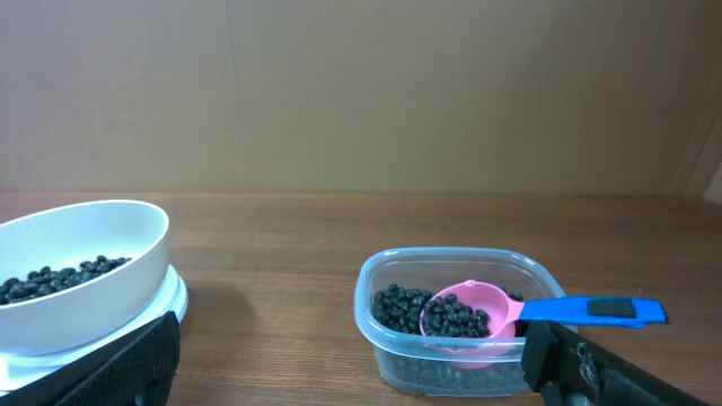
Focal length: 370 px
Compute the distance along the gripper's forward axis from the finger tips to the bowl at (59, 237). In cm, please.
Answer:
I'd say 24.3 cm.
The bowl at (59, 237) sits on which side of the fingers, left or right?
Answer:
I'm going with left.
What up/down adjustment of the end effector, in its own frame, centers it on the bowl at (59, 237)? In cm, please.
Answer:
It's 11.2 cm down in the gripper's frame.
